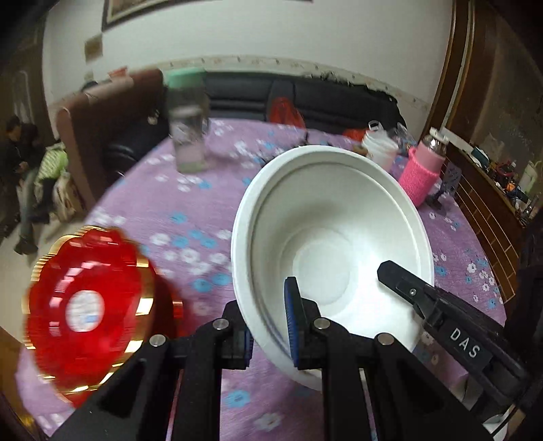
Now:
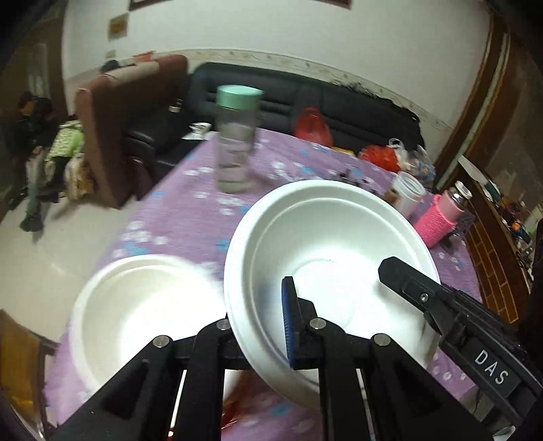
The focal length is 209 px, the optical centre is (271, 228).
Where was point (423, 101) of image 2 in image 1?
[397, 82]
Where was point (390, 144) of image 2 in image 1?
[369, 127]
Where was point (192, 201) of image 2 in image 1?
[152, 184]
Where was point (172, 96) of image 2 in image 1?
[150, 108]
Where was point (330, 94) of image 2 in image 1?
[302, 86]
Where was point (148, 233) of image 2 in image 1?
[109, 215]
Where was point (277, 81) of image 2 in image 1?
[249, 81]
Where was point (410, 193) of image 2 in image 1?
[382, 149]
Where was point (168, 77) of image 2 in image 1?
[144, 90]
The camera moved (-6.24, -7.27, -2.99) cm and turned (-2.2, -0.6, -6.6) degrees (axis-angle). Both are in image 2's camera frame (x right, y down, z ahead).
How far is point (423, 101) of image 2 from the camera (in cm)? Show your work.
In image 1: (397, 82)
Lens distortion: too large to triangulate
Depth by eye ≈ 112.4 cm
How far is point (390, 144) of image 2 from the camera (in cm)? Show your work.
In image 1: (369, 127)
Lens distortion: too large to triangulate
Depth by eye ≈ 121.7 cm
